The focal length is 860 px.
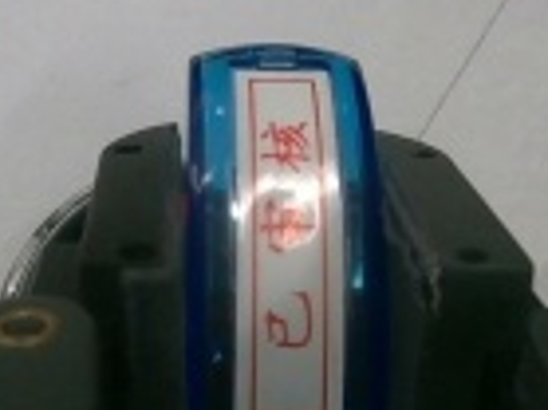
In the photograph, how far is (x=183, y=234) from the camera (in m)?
0.094

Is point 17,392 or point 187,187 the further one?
point 187,187

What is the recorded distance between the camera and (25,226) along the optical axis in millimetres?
149

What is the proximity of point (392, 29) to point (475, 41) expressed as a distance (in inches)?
0.70

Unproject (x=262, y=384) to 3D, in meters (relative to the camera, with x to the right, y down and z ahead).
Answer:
(-0.001, 0.020, 0.096)

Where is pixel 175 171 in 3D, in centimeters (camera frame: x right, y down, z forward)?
(-1.2, -0.4, 10.5)

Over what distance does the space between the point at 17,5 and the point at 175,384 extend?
0.351ft

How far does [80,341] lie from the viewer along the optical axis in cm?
7.6

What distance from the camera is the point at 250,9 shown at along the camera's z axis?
0.178m

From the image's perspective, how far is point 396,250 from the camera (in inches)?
3.79

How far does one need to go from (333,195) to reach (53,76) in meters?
0.083

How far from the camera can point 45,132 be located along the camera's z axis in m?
0.157

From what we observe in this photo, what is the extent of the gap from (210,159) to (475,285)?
35 millimetres

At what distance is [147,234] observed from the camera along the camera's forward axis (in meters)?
0.090

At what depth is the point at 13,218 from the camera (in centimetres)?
14.9

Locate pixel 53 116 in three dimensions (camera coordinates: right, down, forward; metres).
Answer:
(-0.041, -0.016, 0.159)

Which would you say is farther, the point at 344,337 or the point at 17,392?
the point at 344,337

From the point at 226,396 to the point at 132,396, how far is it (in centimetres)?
1.3

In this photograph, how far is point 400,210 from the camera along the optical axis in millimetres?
98
